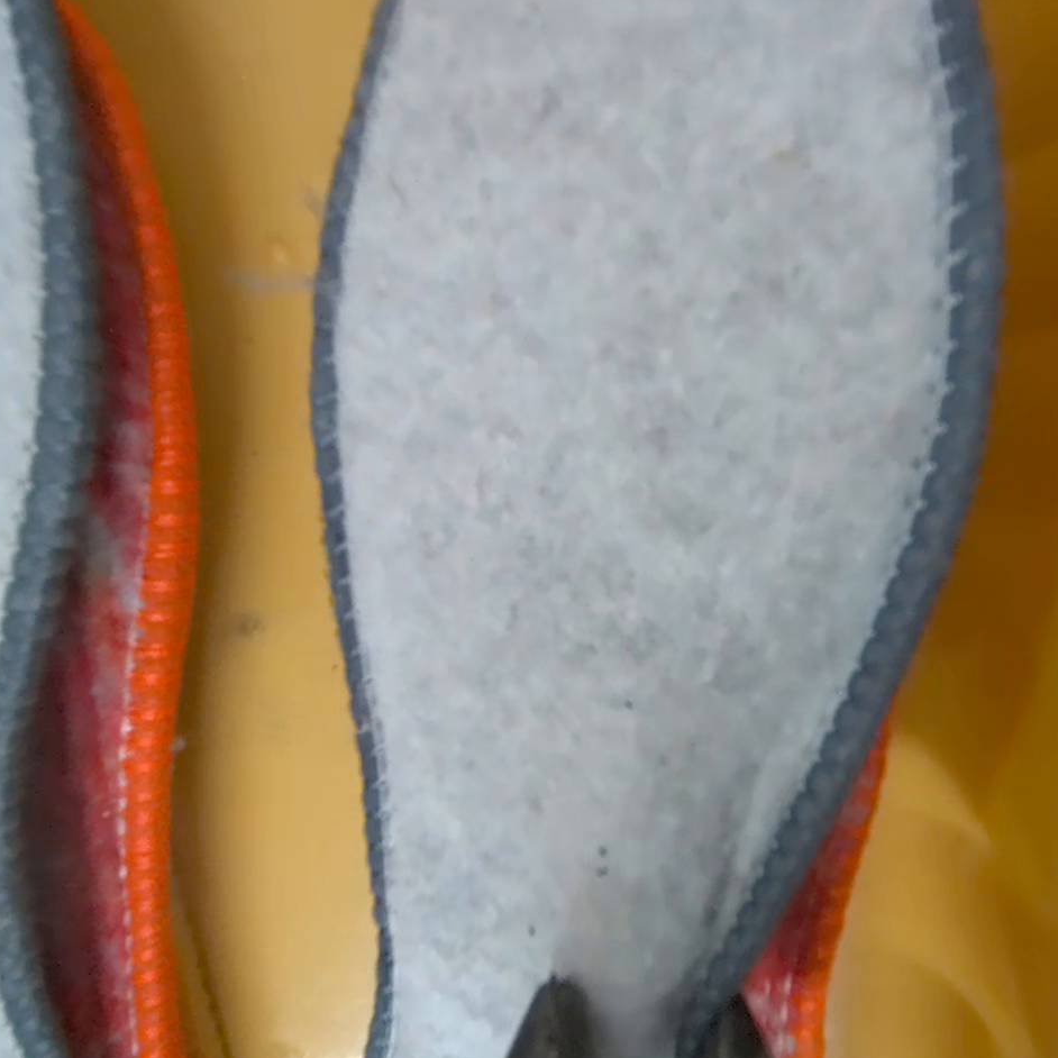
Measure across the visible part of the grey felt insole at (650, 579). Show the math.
Physical span: about 7.2 cm
Opposite edges: (335, 579), (937, 579)
Span in the image = 937 - 335 = 602 px
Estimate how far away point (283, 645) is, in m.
0.12
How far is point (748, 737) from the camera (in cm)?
8.1
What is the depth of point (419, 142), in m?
0.09
